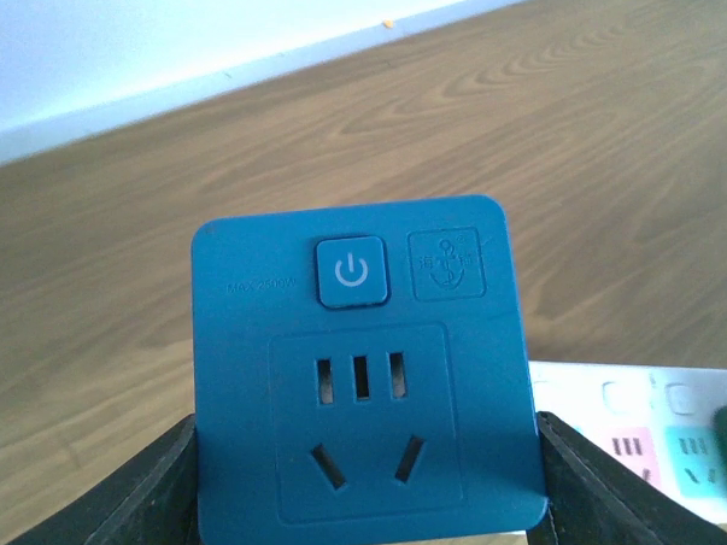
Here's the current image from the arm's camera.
Who's closer to the camera, the surface at x=148, y=51 or the surface at x=420, y=251? Tell me briefly.
The surface at x=420, y=251, by the look of it.

Who's closer to the camera, the surface at x=329, y=28 or the surface at x=311, y=391? Tell me briefly.
The surface at x=311, y=391, by the look of it.

Who's closer to the camera, the blue plug block located at x=365, y=378 or the surface at x=670, y=180? Tell me briefly.
The blue plug block located at x=365, y=378, by the look of it.

